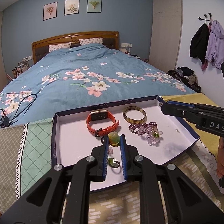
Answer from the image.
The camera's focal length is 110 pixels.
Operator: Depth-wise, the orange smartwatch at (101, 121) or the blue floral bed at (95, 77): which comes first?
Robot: orange smartwatch
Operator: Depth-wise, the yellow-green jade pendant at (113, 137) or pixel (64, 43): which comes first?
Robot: yellow-green jade pendant at (113, 137)
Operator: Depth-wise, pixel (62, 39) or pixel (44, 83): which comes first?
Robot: pixel (44, 83)
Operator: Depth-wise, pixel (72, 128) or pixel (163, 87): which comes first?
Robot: pixel (72, 128)
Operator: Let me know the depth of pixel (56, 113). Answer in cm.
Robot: 23.3
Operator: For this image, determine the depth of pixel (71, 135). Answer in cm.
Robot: 22.1
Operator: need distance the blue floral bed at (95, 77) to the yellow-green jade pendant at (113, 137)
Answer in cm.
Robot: 57.1
